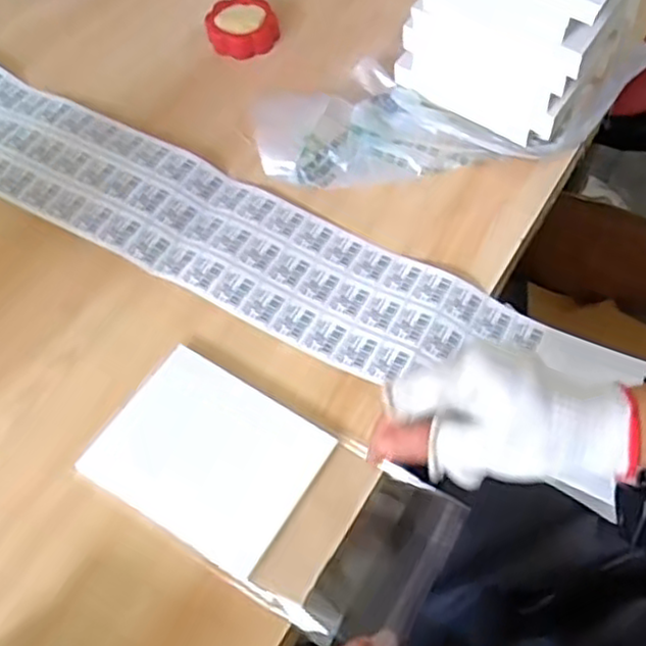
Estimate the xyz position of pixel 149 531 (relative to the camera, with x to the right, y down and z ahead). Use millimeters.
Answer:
(-100, 122, 488)

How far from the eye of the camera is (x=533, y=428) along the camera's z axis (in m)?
0.378

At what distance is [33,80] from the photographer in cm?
69.9

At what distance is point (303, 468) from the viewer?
496 mm

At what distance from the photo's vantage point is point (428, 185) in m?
0.584

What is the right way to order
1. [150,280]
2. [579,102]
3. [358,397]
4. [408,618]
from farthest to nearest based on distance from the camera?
[579,102] > [150,280] > [358,397] > [408,618]

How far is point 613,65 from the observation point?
605mm

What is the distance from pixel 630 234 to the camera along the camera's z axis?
0.990 meters

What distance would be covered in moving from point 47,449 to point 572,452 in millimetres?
339

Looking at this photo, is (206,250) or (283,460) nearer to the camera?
(283,460)

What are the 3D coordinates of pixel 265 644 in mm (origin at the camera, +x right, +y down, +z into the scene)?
(-28, 180, 459)

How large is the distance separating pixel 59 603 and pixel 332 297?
0.248m

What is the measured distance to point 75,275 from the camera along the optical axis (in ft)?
1.908

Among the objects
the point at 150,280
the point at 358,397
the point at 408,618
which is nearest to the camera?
the point at 408,618

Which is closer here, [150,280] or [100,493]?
[100,493]

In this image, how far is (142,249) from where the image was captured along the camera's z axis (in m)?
0.583

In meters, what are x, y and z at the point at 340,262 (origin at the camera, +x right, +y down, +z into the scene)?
(0.015, -0.049, 0.568)

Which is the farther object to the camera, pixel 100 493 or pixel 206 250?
pixel 206 250

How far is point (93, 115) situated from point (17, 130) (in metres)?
0.062

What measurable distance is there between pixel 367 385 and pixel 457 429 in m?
0.135

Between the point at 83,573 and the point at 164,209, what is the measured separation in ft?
0.862

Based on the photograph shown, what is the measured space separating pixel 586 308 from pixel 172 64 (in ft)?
2.528

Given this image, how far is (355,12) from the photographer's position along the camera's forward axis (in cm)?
64.4
